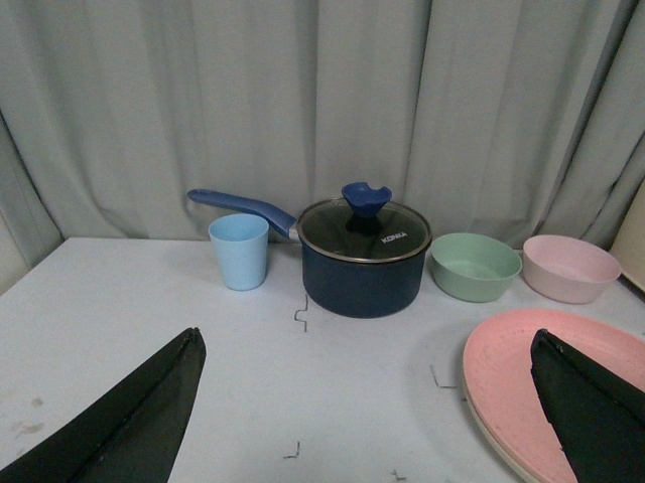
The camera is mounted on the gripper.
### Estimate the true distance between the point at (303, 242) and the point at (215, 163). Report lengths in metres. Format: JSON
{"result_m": 0.177}

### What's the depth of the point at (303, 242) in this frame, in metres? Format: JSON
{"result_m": 0.487}

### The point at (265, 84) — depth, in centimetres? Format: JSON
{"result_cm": 49.5}

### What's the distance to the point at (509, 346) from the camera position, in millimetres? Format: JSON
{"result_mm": 440}

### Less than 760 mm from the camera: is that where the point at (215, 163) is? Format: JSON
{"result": true}

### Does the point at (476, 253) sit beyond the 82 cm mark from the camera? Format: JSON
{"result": false}

